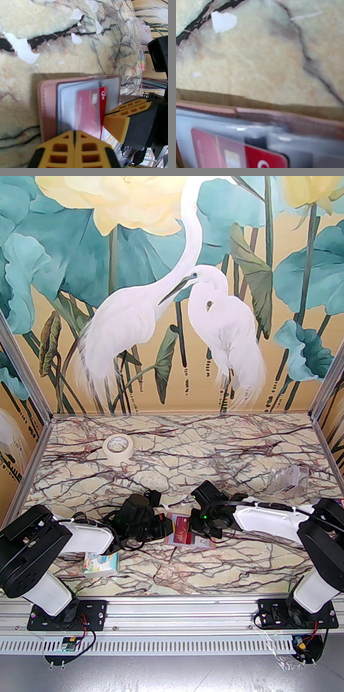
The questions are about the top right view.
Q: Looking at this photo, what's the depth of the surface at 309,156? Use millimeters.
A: 77 millimeters
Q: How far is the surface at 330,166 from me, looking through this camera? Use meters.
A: 0.073 meters
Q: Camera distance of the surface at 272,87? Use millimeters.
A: 87 millimeters
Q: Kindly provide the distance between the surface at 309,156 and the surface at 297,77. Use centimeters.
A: 3.0 centimeters
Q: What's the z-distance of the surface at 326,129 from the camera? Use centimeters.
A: 7.5 centimeters
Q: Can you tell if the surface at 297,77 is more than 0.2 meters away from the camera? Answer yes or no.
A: no
